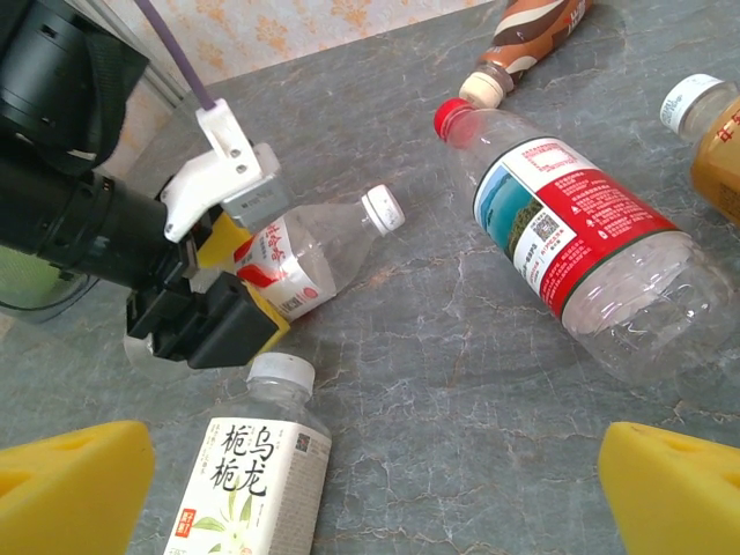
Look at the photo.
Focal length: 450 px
in camera coordinates (x right, y down, z forward), what is the position of the brown bottle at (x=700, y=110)? use cm. Answer: (16.5, -8.3, 22.6)
